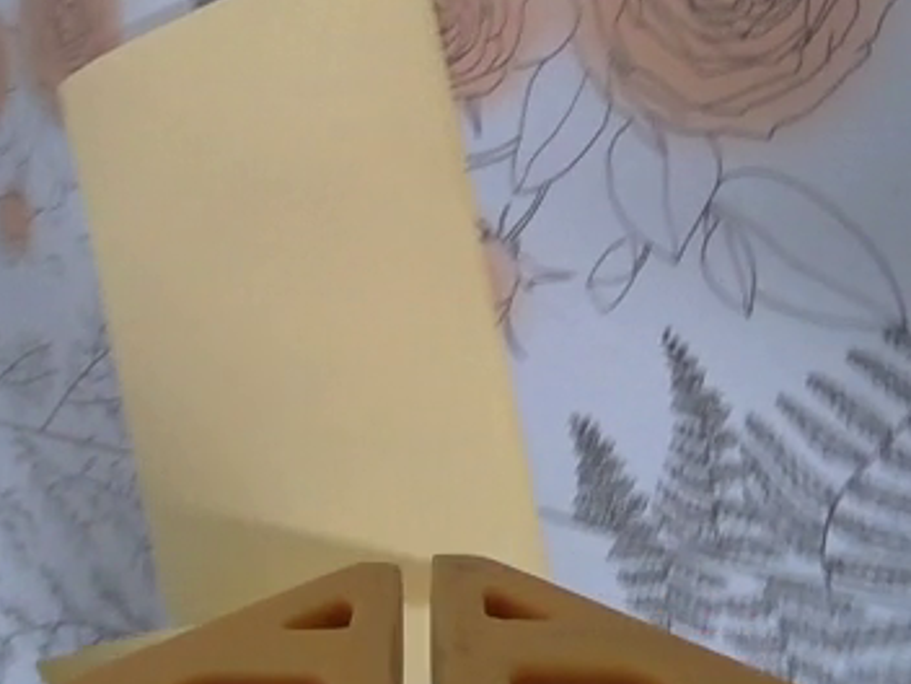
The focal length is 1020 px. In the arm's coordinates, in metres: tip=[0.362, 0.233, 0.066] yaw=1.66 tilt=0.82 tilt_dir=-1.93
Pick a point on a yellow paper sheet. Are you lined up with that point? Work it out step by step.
Yellow paper sheet: pixel (309, 351)
Spot straight below the gripper: (690, 467)
Gap right in the picture ≈ -0.071 m
Gap up in the picture ≈ 0.003 m
Picture right, in the arm's axes = (cos(yaw), sin(yaw)) = (cos(1.66), sin(1.66)) = (-0.089, 0.996)
Picture up, in the arm's axes = (-sin(yaw), cos(yaw)) = (-0.996, -0.089)
Move = gap right × picture right + gap up × picture up = -0.071 × (-0.089, 0.996) + 0.003 × (-0.996, -0.089) = (0.003, -0.071) m
Goal = tip + move = (0.362, 0.233) + (0.003, -0.071) = (0.365, 0.162) m
Length of the move = √(0.003² + (-0.071)²) = 0.071 m
Lined up (within 0.02 m)? 0.071 ≥ 0.02, so no
